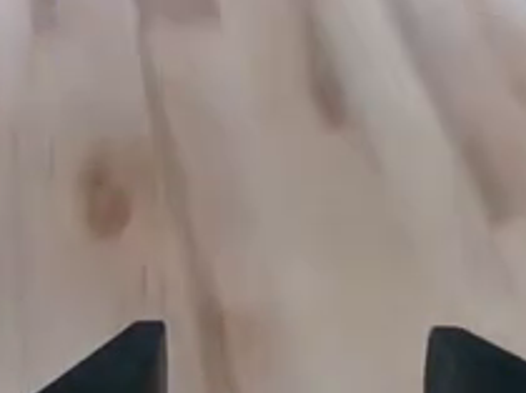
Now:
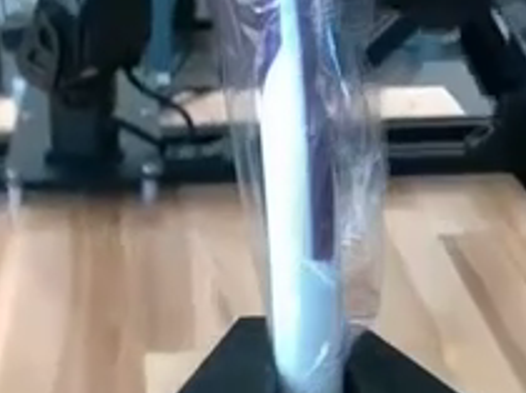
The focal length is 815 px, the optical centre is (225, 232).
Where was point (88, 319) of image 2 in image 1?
out of view
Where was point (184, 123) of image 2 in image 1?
out of view
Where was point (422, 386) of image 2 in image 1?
on the gripper
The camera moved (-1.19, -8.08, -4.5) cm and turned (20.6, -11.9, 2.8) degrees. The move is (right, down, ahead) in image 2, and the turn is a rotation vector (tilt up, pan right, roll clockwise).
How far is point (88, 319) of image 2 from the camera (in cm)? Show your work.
Same point in image 1: out of view, so can't triangulate
Estimated depth ≈ 52.1 cm
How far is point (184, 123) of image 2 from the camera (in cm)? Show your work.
Same point in image 1: out of view, so can't triangulate
Estimated depth ≈ 69.9 cm
